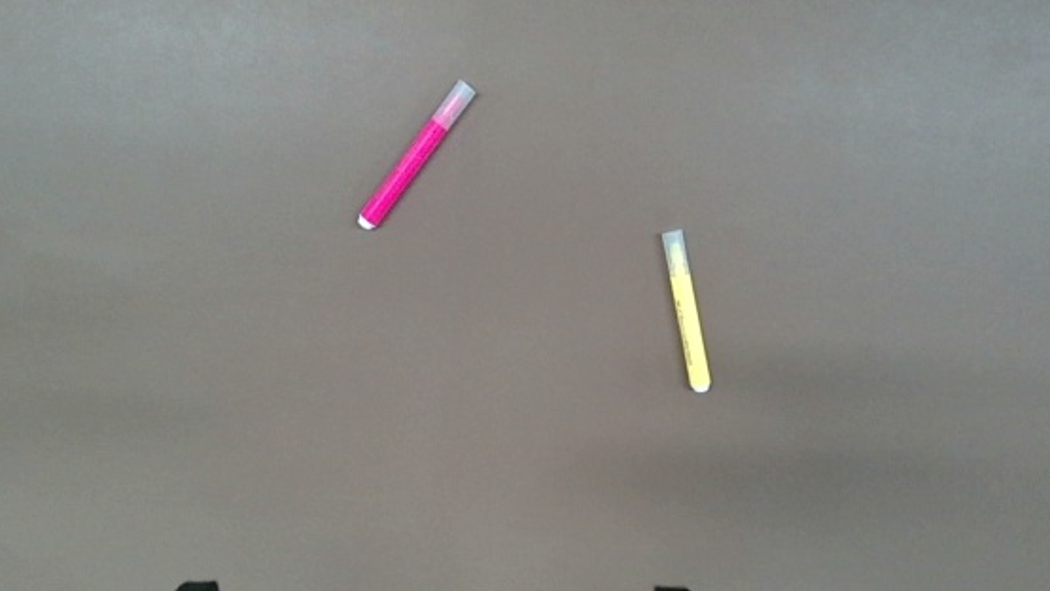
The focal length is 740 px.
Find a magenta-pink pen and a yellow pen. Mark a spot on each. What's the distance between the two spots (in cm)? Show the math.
Magenta-pink pen: at (385, 197), depth ≈ 56.0 cm
Yellow pen: at (674, 241), depth ≈ 57.1 cm
Gap across the image ≈ 22.6 cm
Depth gap = 57.1 - 56.0 = 1.1 cm
Distance = √(gap across the image² + depth gap²) = √(22.6² + 1.1²) = 22.6 cm
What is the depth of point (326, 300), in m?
0.59
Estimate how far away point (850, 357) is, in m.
0.59
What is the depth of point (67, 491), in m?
0.65
